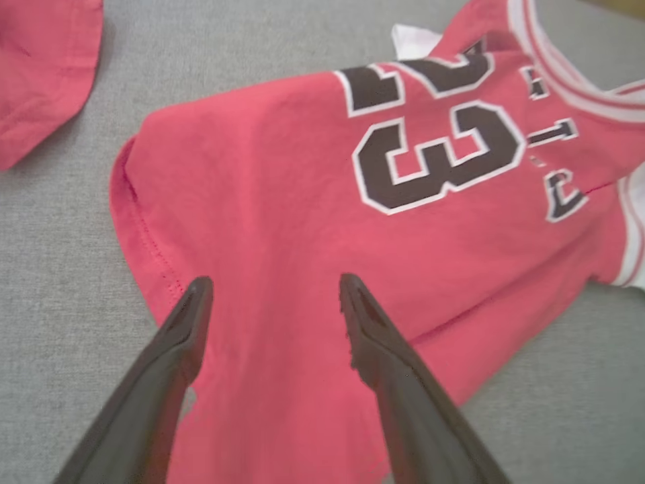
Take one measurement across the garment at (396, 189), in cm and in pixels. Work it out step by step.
Real size ~ 16.3 cm
Edge pixels: (354, 67), (469, 396)
Size in pixels = sqrt((469 - 354)**2 + (396 - 67)**2) = 349 px
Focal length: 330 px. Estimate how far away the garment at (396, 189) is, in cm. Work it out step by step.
Distance = focal length * real size / size in pixels = 330 * 16.3 / 349 = 15.4 cm
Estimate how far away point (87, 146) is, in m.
0.175
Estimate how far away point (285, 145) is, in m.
0.143
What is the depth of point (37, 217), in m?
0.161
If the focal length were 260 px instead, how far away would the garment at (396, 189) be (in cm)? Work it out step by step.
Distance = focal length * real size / size in pixels = 260 * 16.3 / 349 = 12.1 cm
